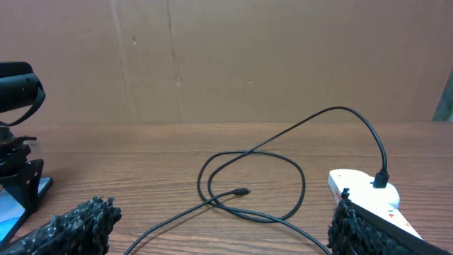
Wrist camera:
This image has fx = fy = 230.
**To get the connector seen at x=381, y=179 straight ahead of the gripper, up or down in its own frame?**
down

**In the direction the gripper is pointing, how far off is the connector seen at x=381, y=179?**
159 millimetres

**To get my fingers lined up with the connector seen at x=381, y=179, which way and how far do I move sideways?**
right by 193 millimetres

